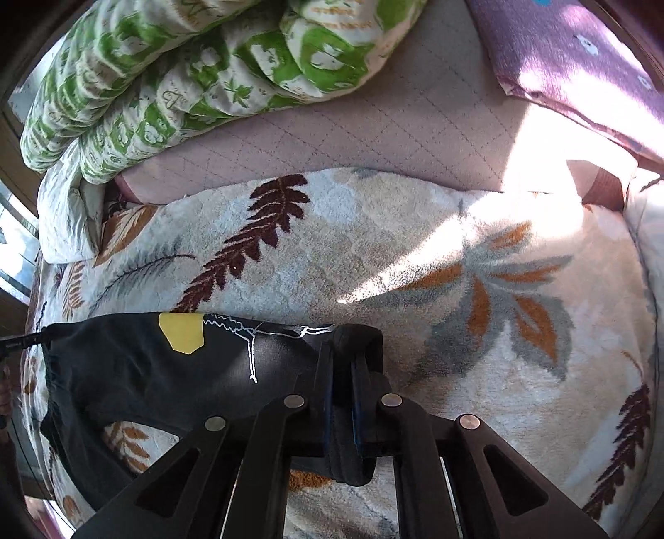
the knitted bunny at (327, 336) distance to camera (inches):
Not in frame
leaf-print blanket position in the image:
(415, 257)
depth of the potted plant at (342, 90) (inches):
Not in frame
